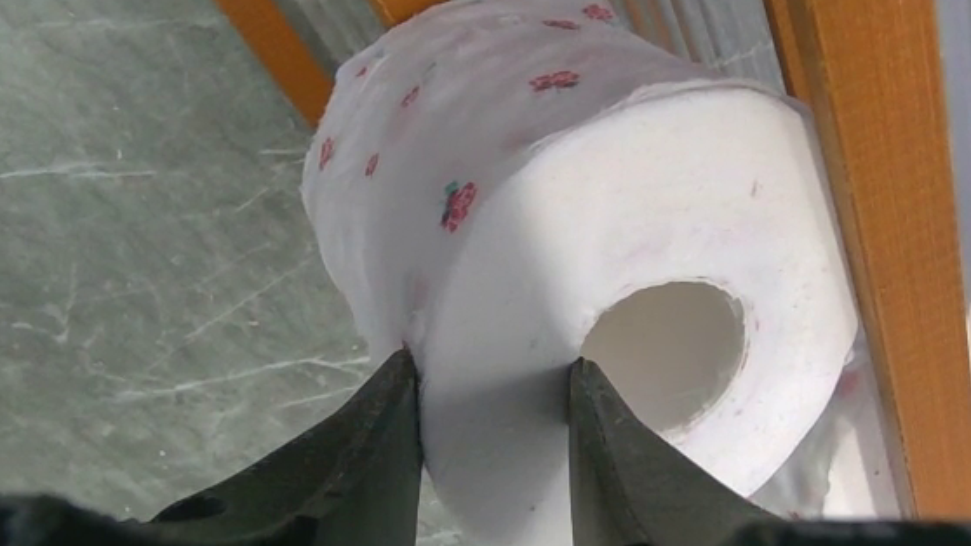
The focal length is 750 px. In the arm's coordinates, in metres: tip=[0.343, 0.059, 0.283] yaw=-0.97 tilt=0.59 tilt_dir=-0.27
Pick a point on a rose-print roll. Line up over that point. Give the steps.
Rose-print roll: pixel (564, 190)
Where the gripper would land: (503, 369)
Offset right in the picture ≈ 0.008 m
Offset up in the picture ≈ 0.040 m
Picture right, in the arm's axes = (cos(yaw), sin(yaw)) = (cos(-0.97), sin(-0.97)) = (0.565, -0.825)
Picture up, in the arm's axes = (-sin(yaw), cos(yaw)) = (0.825, 0.565)
Move = offset right · picture right + offset up · picture up = 0.008 · (0.565, -0.825) + 0.040 · (0.825, 0.565) = (0.038, 0.016) m
Target = tip + move = (0.343, 0.059) + (0.038, 0.016) = (0.381, 0.075) m
Length of the move = √(0.038² + 0.016²) = 0.041 m
Lined up before moving (within 0.02 m)? 0.041 ≥ 0.02, so no
